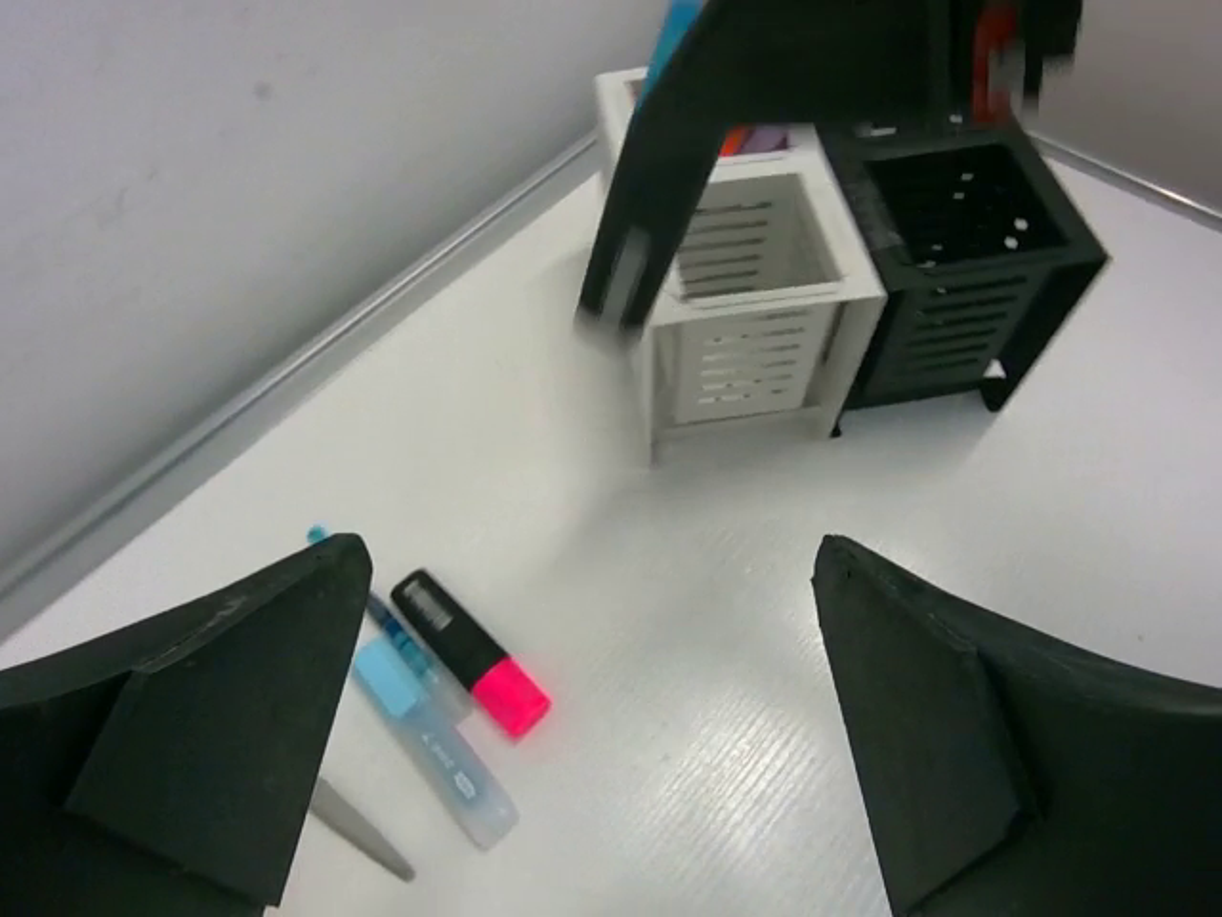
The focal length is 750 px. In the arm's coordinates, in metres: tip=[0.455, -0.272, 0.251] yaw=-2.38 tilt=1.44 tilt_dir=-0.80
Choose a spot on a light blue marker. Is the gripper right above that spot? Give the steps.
Light blue marker: pixel (478, 803)
Going straight down, the gripper lands at: (636, 773)
Offset right in the image ≈ -0.072 m
Offset up in the image ≈ -0.015 m
Image right, in the arm's axes = (cos(yaw), sin(yaw)) = (cos(-2.38), sin(-2.38)) = (-0.724, -0.690)
Image up, in the arm's axes = (-sin(yaw), cos(yaw)) = (0.690, -0.724)
Move = offset right · image right + offset up · image up = -0.072 · (-0.724, -0.690) + (-0.015) · (0.690, -0.724) = (0.042, 0.061) m
Target = tip + move = (0.455, -0.272) + (0.042, 0.061) = (0.497, -0.211) m
Length of the move = √(0.042² + 0.061²) = 0.074 m
Lined up (within 0.02 m)? 0.074 ≥ 0.02, so no
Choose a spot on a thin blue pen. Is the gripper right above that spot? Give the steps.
Thin blue pen: pixel (440, 682)
Going straight down, the gripper lands at: (636, 773)
Offset right in the image ≈ -0.099 m
Offset up in the image ≈ 0.043 m
Image right, in the arm's axes = (cos(yaw), sin(yaw)) = (cos(-2.38), sin(-2.38)) = (-0.724, -0.690)
Image up, in the arm's axes = (-sin(yaw), cos(yaw)) = (0.690, -0.724)
Move = offset right · image right + offset up · image up = -0.099 · (-0.724, -0.690) + 0.043 · (0.690, -0.724) = (0.101, 0.037) m
Target = tip + move = (0.455, -0.272) + (0.101, 0.037) = (0.556, -0.235) m
Length of the move = √(0.101² + 0.037²) = 0.108 m
Lined up (within 0.02 m)? 0.108 ≥ 0.02, so no
